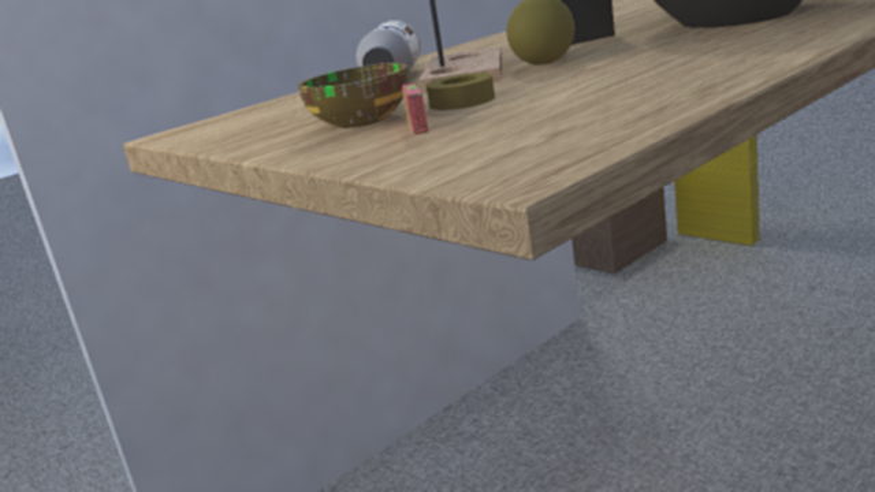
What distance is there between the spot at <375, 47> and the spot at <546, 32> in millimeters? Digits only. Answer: 170
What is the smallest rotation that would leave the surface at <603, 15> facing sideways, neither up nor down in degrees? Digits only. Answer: 0
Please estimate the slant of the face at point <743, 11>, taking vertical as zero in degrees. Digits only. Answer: 44
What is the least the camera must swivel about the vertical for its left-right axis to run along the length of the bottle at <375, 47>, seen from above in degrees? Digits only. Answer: 84
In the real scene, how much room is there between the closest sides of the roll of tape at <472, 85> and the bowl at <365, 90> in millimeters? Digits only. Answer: 16
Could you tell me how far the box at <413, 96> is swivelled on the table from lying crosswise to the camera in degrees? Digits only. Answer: 83
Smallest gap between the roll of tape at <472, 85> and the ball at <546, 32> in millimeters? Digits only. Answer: 89
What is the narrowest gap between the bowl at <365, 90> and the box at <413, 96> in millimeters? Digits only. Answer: 6
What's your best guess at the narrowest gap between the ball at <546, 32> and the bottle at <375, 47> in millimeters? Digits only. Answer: 102
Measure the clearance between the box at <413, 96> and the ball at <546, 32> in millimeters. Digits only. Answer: 173
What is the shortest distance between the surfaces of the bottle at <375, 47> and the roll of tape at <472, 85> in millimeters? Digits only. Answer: 104
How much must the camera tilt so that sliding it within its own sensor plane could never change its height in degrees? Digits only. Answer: 69
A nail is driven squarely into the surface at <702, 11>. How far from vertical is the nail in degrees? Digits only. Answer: 46
